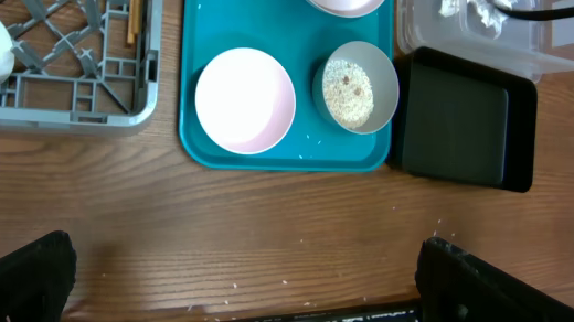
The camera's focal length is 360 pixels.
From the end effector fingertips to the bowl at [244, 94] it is 34.5 cm.
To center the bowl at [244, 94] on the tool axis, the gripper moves 0.4 cm to the left and 8.6 cm down.
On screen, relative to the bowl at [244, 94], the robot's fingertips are lower.
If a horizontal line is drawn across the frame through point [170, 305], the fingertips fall above it.
